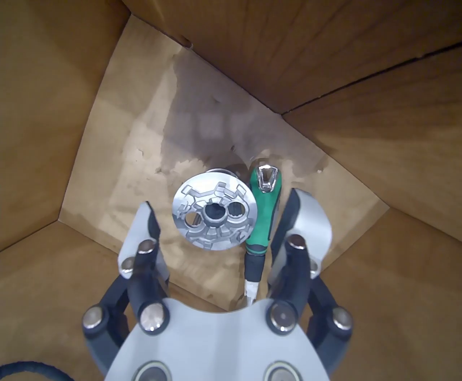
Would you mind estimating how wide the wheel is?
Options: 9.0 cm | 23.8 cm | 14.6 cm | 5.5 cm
5.5 cm
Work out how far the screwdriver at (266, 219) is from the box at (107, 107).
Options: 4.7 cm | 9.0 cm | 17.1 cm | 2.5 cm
17.1 cm
